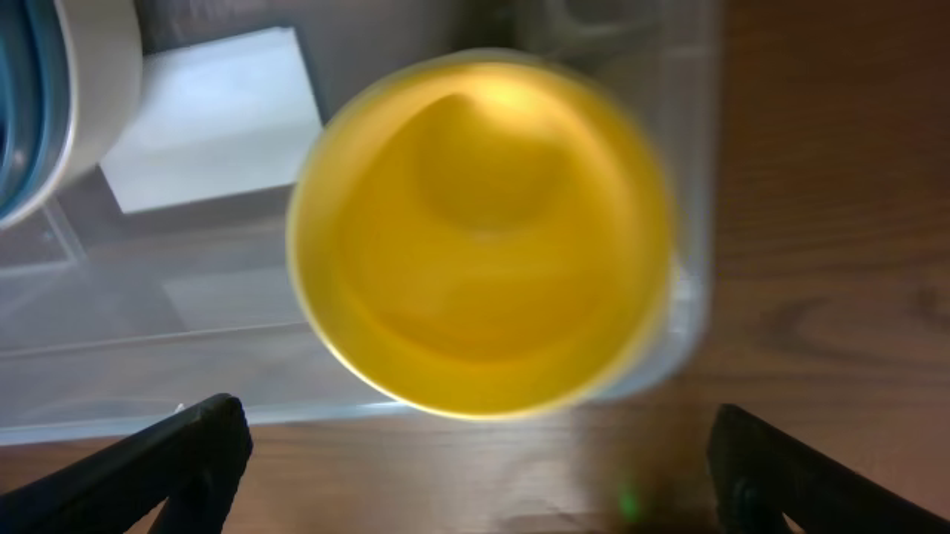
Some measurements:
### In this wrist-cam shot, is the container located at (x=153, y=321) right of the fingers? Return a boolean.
false

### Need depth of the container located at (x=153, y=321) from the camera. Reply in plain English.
The camera is 29.4 centimetres from the container located at (x=153, y=321).

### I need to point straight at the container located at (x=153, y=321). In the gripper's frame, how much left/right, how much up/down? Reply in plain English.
To line the gripper up with the container located at (x=153, y=321) in its own frame, it should move 19.6 centimetres left and 8.2 centimetres down.

